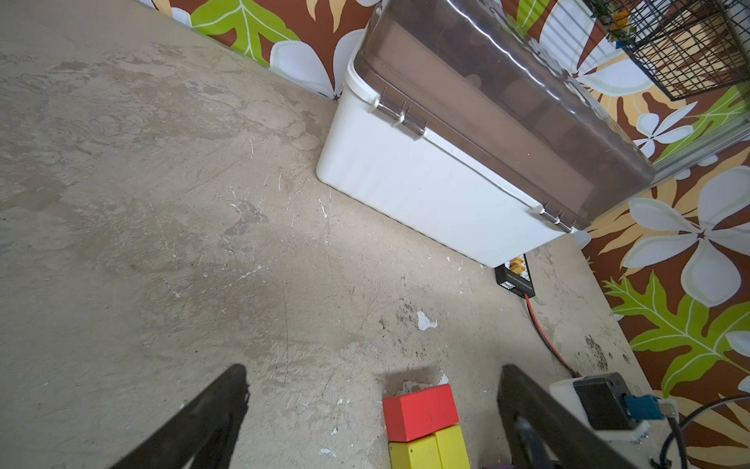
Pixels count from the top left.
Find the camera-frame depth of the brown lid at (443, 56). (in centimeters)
Estimated at 21.5 cm.

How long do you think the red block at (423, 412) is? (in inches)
I'd put the red block at (423, 412) at 2.6 in.

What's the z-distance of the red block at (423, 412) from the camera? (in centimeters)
22.5 cm or so.

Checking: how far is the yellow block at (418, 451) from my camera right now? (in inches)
Looks like 8.2 in.

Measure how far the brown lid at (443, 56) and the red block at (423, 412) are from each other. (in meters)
0.280 m

